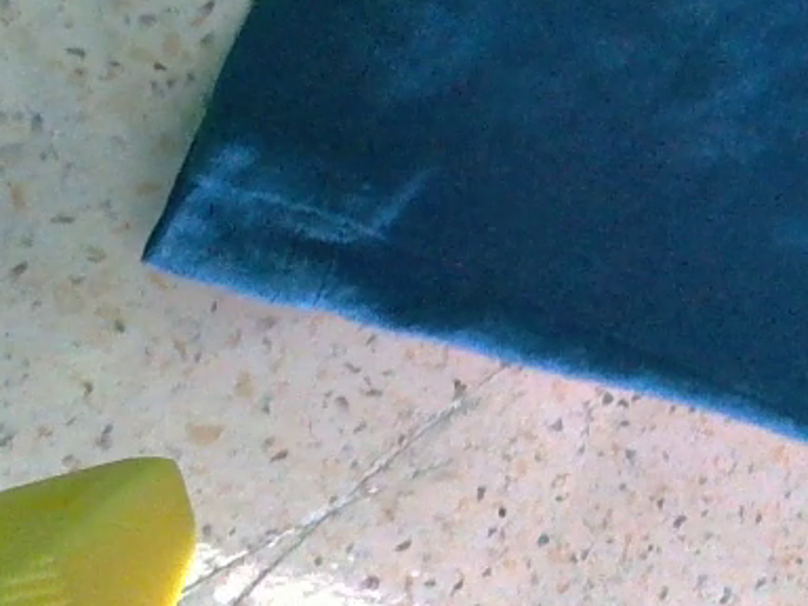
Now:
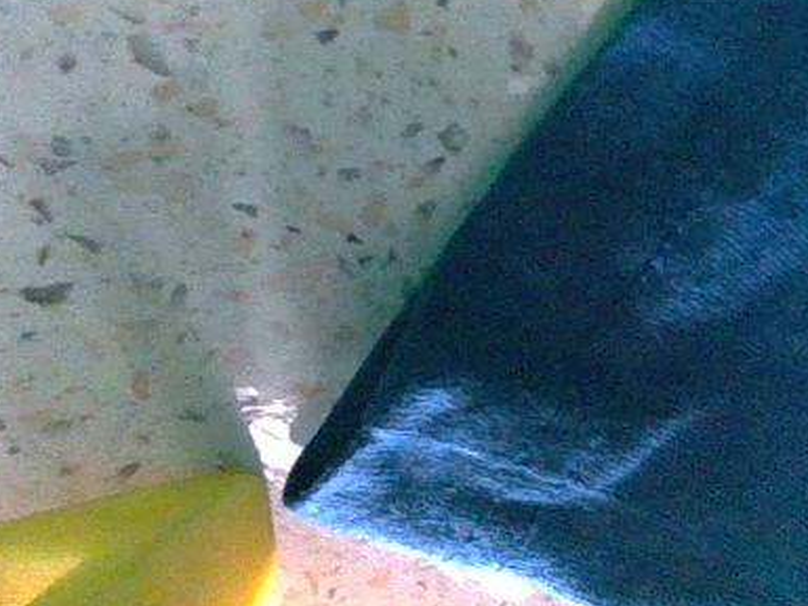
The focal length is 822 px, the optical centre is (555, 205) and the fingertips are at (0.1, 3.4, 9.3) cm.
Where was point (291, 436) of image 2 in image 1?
[141, 226]
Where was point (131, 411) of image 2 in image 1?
[13, 220]
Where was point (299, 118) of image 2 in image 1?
out of view
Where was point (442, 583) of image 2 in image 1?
[283, 340]
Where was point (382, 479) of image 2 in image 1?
[212, 223]
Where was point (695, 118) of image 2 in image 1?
out of view
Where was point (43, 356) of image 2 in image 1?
out of view
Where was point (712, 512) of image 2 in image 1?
[466, 242]
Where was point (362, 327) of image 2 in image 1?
[179, 135]
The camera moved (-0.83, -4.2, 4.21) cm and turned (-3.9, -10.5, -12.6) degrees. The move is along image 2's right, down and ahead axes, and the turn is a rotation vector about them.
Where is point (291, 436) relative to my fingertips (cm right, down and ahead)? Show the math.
In image 1: (141, 226)
Lens distortion: small
Without the rotation = (141, 226) rotated by (3.9, 10.5, 12.6) degrees = (324, 102)
Disparity in y = 102 - 436 = -334 px
Pixels from centre = 102 - 205 = -103 px
Depth = (focal length * move down - pixels from centre * move ahead) / disparity = (822 * (-4.2) - (-103) * 4.21) / (-334) = (-3452.4 - (-433.63)) / (-334) = -3018.77 / (-334) = 9.0 cm
Right of the camera = (x - centre x) * depth / focal length = (291 - 555) * 9.0 / 822 = -2.9 cm
Down from the camera = (y - centre y) * depth / focal length = (436 - 205) * 9.0 / 822 = 2.5 cm
From the fingertips = (right, down, depth) - fingertips = (-2.9, 2.5, 9.0) - (0.1, 3.4, 9.3) = (-3.0, -0.9, -0.3) cm
Would closing now pinch that exact spot? maybe
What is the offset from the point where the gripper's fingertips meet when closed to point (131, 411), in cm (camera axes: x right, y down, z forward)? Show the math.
In image 1: (13, 220)
Lens distortion: small
Without the rotation = (13, 220) rotated by (3.9, 10.5, 12.6) degrees = (219, 73)
Disparity in y = 73 - 411 = -338 px
Pixels from centre = 73 - 205 = -132 px
Depth = (focal length * move down - pixels from centre * move ahead) / disparity = (822 * (-4.2) - (-132) * 4.21) / (-338) = (-3452.4 - (-555.72)) / (-338) = -2896.68 / (-338) = 8.6 cm
Right of the camera = (x - centre x) * depth / focal length = (131 - 555) * 8.6 / 822 = -4.4 cm
Down from the camera = (y - centre y) * depth / focal length = (411 - 205) * 8.6 / 822 = 2.2 cm
From the fingertips = (right, down, depth) - fingertips = (-4.4, 2.2, 8.6) - (0.1, 3.4, 9.3) = (-4.5, -1.2, -0.7) cm
Would closing now pinch that exact spot? maybe
